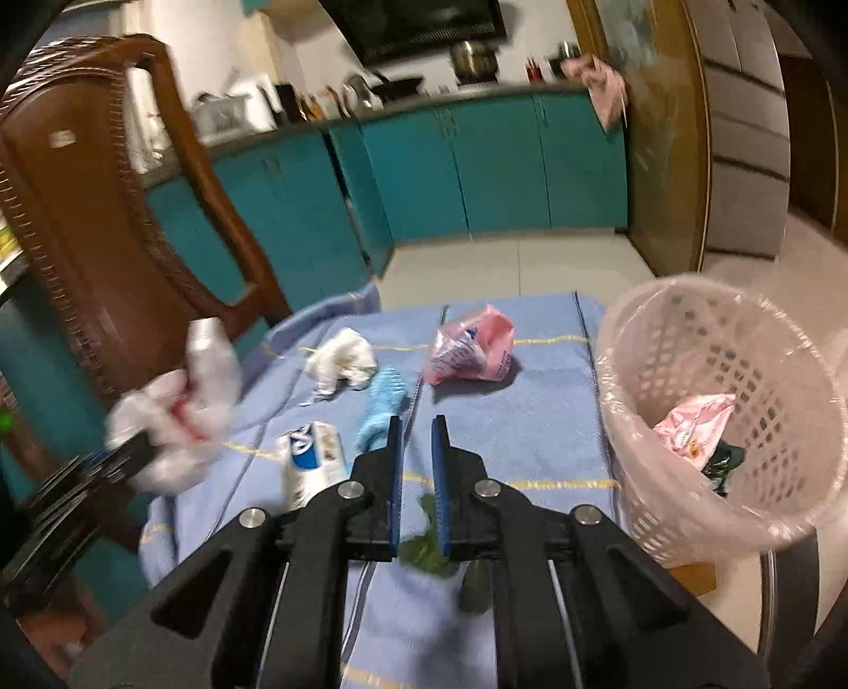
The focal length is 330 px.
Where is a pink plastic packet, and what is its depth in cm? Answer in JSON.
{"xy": [472, 353], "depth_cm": 28.0}
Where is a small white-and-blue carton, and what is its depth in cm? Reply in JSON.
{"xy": [313, 461], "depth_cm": 24.7}
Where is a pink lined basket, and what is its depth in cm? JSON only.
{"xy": [689, 318], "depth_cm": 27.2}
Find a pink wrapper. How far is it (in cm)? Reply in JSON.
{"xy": [695, 424], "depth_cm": 25.4}
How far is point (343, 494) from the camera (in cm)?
7.5
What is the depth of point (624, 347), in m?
0.25
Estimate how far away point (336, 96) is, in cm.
152.3
